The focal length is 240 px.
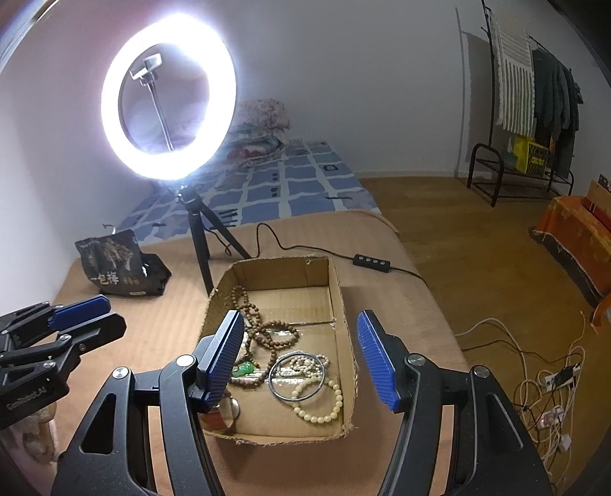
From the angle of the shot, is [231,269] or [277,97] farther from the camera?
[277,97]

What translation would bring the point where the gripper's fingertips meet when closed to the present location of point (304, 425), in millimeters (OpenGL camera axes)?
(4, -155, -82)

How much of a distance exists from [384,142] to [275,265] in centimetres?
153.2

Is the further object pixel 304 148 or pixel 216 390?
pixel 304 148

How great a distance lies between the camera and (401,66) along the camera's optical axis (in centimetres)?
111.4

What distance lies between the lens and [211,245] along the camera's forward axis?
1.760 feet

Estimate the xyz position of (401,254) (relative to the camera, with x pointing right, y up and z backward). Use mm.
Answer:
(205, -1, -447)

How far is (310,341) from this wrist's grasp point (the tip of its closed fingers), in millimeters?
195

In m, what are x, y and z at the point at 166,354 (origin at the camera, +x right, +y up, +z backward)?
(-0.212, -0.160, -0.304)

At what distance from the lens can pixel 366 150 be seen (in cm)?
152.2

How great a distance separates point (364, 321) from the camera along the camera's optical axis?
0.110m

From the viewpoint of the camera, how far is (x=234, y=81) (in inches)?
8.73

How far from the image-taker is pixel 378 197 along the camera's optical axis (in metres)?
1.369

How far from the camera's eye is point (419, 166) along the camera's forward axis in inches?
62.71

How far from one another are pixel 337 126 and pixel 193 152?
1.387 meters

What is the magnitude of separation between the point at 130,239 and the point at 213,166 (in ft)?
2.659

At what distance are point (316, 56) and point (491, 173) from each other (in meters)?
1.794

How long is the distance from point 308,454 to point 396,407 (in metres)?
0.211

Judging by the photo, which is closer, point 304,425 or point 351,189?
point 304,425

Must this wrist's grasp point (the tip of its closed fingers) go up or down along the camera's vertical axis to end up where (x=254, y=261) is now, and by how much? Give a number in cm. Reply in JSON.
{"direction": "up", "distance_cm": 2.5}

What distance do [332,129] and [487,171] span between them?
4.892 ft

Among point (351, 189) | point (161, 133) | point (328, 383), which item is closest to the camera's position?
point (328, 383)

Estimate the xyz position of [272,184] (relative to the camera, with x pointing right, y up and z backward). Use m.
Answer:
(-0.104, 0.255, -0.840)

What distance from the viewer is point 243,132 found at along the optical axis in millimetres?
953

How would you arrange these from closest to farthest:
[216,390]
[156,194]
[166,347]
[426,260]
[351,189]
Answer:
[216,390] → [166,347] → [351,189] → [426,260] → [156,194]

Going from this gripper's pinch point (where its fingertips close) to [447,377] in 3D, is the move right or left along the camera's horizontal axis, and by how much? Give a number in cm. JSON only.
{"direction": "right", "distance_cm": 5.4}

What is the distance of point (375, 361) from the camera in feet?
0.292
